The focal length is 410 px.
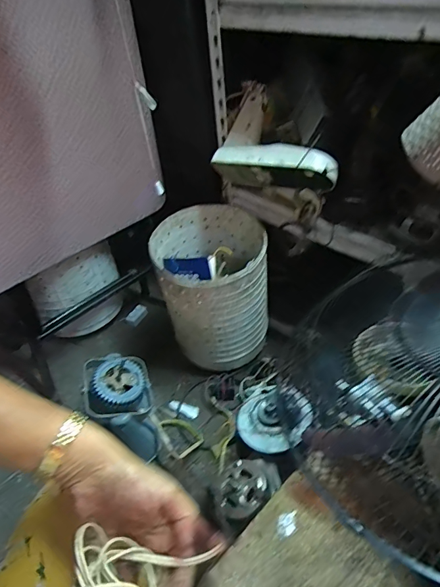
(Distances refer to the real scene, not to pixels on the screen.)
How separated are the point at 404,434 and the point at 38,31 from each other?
35.44 inches

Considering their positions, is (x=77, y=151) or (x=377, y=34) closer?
(x=377, y=34)

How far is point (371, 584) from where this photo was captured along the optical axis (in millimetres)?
461

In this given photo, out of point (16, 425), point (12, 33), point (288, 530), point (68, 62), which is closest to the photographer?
point (16, 425)

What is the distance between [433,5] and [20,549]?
0.796 metres

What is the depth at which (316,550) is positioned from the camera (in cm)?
49.0

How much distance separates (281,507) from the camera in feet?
1.737

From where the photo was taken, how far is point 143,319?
1320mm

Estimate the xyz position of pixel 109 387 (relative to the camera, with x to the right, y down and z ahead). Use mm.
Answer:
(-234, 200, 865)

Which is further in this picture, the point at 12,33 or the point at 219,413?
the point at 219,413

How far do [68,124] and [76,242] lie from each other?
271mm

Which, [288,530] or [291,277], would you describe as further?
[291,277]

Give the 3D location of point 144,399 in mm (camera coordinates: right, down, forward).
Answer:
(-170, 239, 920)

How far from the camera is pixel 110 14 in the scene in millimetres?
832

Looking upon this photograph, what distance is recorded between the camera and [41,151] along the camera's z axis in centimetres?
85.5

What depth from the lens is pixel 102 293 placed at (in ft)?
3.834

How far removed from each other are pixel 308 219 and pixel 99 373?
1.797 feet

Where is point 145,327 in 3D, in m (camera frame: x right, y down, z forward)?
(-0.236, 0.107, 1.290)

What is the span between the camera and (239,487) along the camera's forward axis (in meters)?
0.783

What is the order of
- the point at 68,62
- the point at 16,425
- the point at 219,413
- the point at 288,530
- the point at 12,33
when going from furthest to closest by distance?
the point at 219,413
the point at 68,62
the point at 12,33
the point at 288,530
the point at 16,425

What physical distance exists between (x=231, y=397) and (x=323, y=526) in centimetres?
54.3

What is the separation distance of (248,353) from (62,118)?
685 mm

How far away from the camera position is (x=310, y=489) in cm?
54.4
